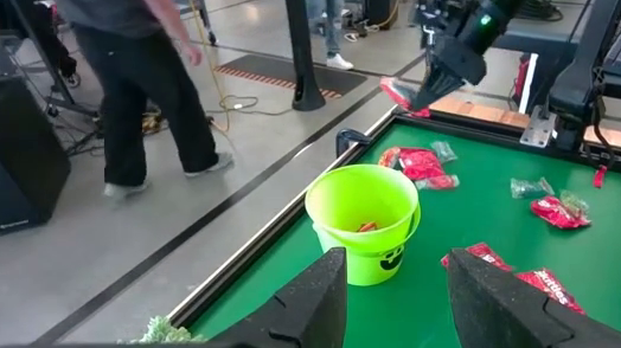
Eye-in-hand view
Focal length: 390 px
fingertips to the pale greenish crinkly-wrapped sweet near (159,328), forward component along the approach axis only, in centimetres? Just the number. 18.0
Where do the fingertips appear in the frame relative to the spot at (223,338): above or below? above
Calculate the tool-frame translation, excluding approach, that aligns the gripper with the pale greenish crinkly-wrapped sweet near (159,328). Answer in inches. 7.5 to the left, 6.6 down
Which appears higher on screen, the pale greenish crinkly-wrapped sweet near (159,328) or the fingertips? the fingertips
